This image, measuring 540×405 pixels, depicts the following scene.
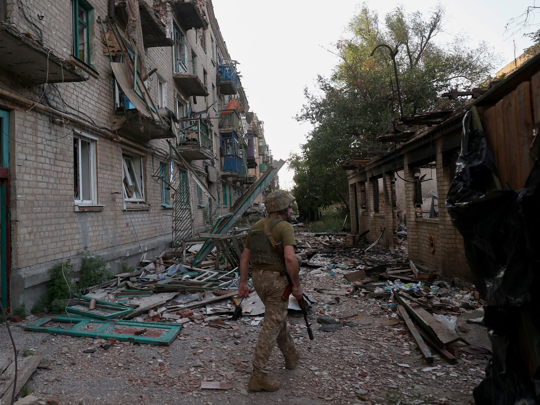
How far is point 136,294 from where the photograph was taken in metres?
6.72

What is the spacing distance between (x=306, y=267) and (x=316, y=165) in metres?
11.7

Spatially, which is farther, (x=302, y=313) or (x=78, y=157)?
(x=78, y=157)

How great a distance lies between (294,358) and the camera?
3.89 metres

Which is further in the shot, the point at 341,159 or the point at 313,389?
the point at 341,159

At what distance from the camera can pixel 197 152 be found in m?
13.8

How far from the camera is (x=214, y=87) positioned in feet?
77.5

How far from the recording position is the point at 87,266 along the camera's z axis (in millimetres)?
6886

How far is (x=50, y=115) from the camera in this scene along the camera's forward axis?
6319mm

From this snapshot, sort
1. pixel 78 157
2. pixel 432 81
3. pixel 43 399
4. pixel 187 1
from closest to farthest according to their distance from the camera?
pixel 43 399, pixel 78 157, pixel 187 1, pixel 432 81

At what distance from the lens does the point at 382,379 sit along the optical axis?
369 centimetres

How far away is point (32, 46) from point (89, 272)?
13.3ft

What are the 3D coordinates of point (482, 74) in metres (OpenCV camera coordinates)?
(11.47, -6.92, 19.87)

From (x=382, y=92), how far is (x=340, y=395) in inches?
638

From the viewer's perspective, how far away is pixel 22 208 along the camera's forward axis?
5551 millimetres

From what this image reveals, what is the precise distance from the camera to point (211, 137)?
1986 cm

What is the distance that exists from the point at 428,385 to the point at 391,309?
267 cm

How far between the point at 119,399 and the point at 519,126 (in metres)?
3.89

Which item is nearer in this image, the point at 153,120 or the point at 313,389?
the point at 313,389

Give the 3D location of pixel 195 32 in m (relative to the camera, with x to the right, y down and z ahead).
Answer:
(-3.81, -8.73, 18.49)

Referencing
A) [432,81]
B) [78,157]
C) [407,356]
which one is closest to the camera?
[407,356]

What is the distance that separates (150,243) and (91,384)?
7.00 metres

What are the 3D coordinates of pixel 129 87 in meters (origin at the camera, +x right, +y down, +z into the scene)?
(-3.29, -2.69, 8.37)
